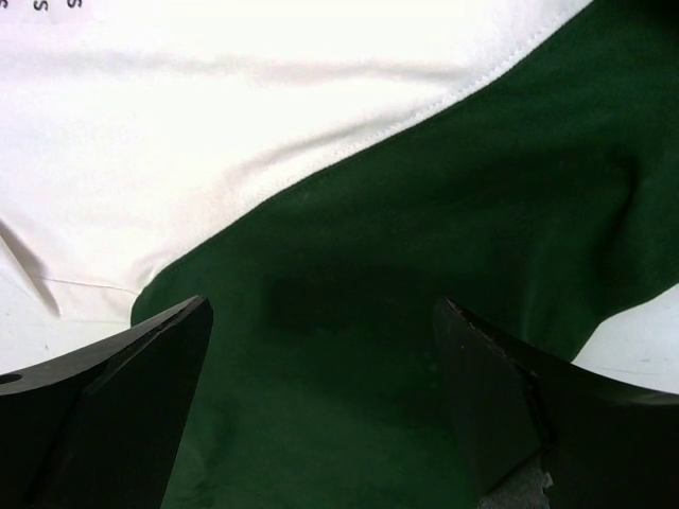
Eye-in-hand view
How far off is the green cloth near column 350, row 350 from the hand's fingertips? about 6 centimeters
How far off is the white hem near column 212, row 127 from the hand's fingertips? about 9 centimeters
